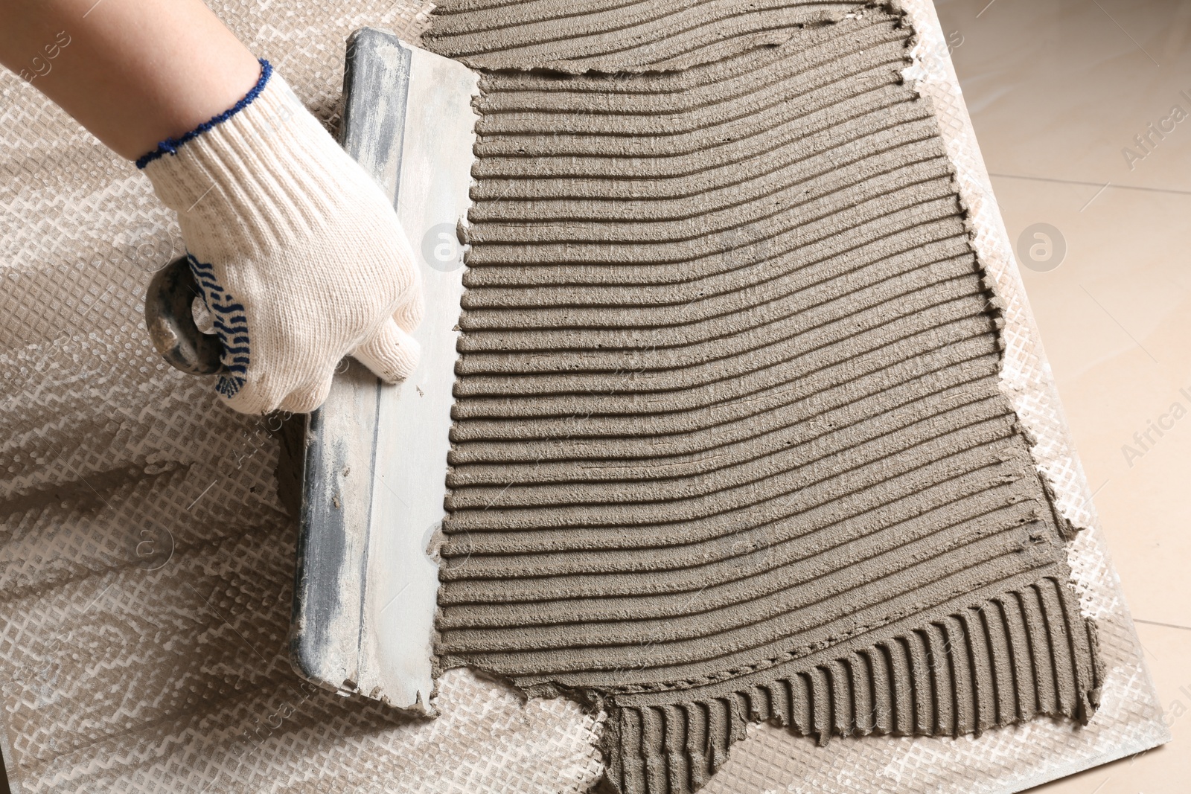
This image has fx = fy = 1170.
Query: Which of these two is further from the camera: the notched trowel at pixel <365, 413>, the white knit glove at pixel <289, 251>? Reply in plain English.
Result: The notched trowel is more distant.
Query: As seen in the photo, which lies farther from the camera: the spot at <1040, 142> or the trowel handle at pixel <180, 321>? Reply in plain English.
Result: It would be the spot at <1040, 142>.
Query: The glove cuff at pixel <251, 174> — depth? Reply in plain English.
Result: Depth: 44.2 cm.
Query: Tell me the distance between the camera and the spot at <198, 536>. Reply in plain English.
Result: That's 60.6 cm.
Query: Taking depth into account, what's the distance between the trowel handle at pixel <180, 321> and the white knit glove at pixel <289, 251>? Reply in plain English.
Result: 5.1 cm
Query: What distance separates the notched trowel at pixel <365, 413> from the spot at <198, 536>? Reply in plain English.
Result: Roughly 12.9 cm in a straight line.
